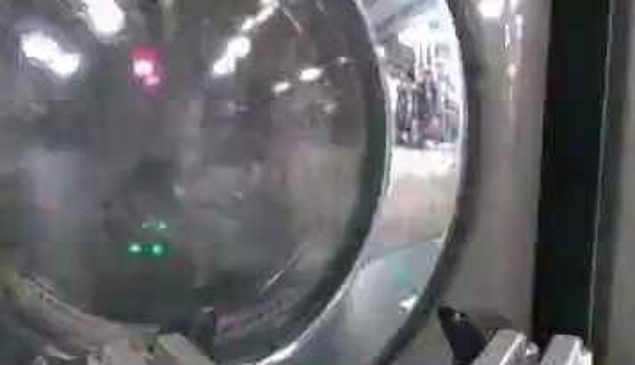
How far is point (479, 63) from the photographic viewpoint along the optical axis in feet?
1.635

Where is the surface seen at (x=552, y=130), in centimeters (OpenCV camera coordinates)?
(20.7, -4.5, 52.3)

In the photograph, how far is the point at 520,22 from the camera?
0.497 meters

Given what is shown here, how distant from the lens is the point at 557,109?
1.709 feet

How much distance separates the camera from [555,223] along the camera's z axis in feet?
1.755

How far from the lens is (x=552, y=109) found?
521 mm

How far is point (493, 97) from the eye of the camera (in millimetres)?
508

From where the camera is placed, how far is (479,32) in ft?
1.621

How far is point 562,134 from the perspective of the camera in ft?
1.714

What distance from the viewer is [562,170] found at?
1.727 feet
